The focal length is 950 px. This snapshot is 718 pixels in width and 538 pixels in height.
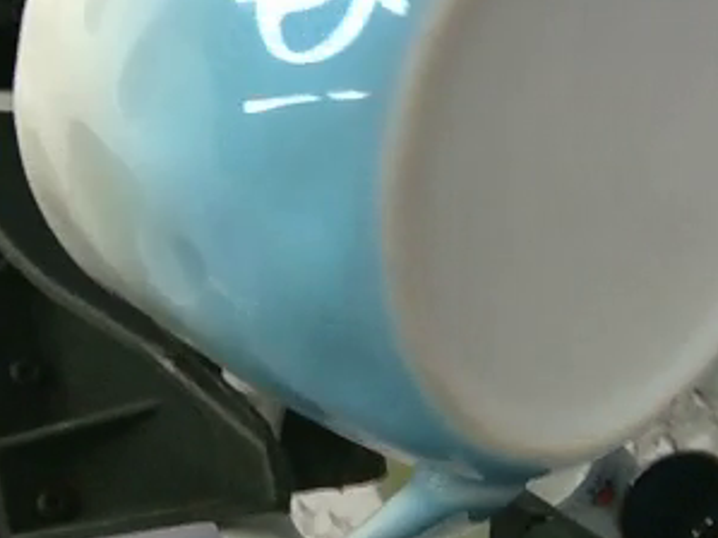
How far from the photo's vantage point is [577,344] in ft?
0.36

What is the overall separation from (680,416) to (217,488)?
46.9cm

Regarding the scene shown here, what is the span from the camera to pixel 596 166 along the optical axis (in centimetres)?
10.7

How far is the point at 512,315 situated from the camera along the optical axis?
107 millimetres

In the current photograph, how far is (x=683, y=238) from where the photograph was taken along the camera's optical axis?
11.3cm

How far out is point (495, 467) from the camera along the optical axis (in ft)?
0.36

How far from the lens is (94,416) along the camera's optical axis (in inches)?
7.60

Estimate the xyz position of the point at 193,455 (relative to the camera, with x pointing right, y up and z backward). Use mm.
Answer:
(-31, -35, -175)

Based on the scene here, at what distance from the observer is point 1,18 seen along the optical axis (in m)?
0.24

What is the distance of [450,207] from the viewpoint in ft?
0.34

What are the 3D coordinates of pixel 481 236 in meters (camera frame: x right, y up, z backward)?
(0.013, 0.003, -0.104)

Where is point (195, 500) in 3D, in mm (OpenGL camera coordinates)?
(-31, -44, -175)

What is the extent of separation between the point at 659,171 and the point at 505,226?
1.9 centimetres

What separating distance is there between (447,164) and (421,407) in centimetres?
2.7

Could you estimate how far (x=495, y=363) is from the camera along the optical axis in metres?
0.11

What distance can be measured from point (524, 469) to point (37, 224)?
0.13m
